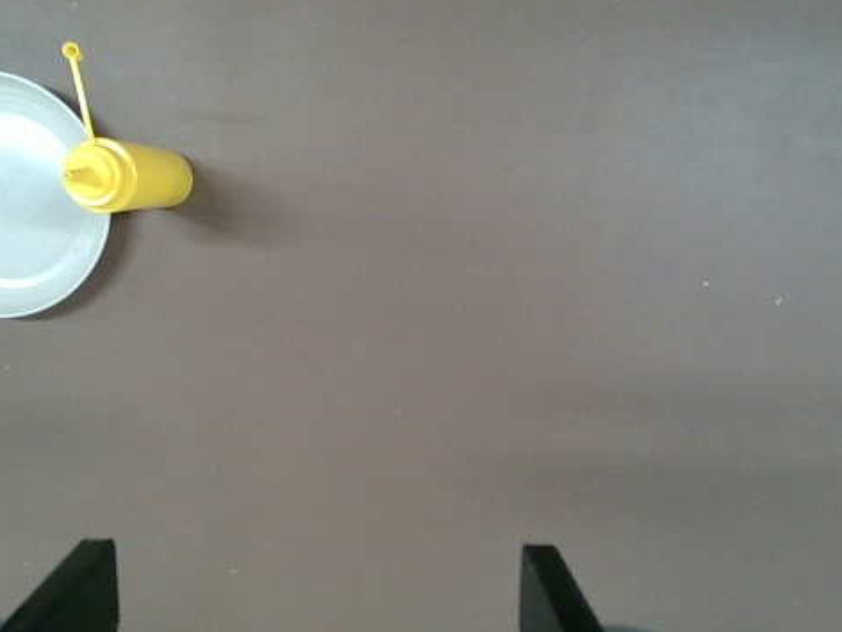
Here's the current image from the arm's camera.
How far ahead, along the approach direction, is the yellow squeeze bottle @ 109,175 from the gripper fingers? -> Around 0.276m forward.
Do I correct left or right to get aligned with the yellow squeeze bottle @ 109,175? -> Left, I think.
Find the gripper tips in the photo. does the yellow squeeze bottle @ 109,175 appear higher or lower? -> The yellow squeeze bottle @ 109,175 is higher in the photo.
